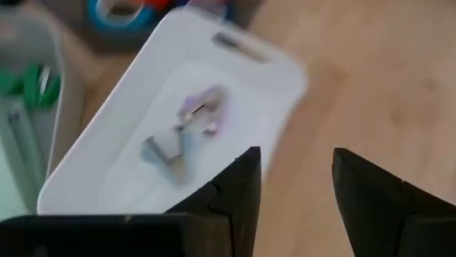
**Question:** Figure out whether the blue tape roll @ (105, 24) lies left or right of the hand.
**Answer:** left

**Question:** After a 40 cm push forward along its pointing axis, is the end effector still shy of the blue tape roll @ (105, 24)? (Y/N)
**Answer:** N

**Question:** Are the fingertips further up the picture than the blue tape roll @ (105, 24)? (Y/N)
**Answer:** N

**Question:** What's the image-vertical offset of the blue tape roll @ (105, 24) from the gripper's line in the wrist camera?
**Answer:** up: 4.2 cm

